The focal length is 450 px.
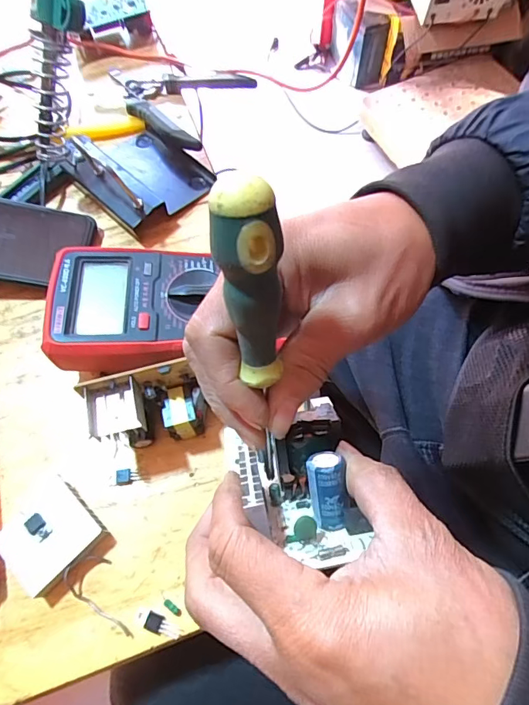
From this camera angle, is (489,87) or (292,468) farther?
(489,87)

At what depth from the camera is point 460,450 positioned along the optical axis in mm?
378

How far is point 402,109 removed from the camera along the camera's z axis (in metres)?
1.14

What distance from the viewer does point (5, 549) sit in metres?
0.28

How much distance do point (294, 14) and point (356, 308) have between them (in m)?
1.46

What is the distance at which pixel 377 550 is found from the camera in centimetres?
16.9

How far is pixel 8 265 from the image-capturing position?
365mm

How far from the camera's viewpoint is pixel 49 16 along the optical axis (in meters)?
0.32

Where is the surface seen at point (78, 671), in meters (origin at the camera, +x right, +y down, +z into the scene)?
(-0.111, 0.191, 0.268)

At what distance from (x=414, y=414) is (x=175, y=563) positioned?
0.946 ft

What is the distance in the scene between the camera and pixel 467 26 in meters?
1.14

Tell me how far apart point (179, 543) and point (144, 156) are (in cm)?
35.7

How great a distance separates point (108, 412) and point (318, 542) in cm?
15.6

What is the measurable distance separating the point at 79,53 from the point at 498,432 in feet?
1.91

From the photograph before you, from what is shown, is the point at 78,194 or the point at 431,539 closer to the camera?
the point at 431,539

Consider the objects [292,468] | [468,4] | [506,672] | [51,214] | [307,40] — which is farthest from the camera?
[307,40]

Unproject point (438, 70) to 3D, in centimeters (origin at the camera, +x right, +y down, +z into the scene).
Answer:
(47.0, -76.0, 120.3)

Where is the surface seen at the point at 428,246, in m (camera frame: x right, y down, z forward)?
(0.074, -0.048, 0.202)

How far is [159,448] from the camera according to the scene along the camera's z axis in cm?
32.1

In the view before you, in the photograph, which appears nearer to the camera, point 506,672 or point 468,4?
point 506,672

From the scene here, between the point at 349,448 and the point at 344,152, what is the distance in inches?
47.95

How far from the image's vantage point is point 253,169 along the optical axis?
52.45 inches

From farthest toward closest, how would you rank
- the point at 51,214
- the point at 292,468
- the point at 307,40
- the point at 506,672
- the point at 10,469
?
the point at 307,40, the point at 51,214, the point at 10,469, the point at 292,468, the point at 506,672
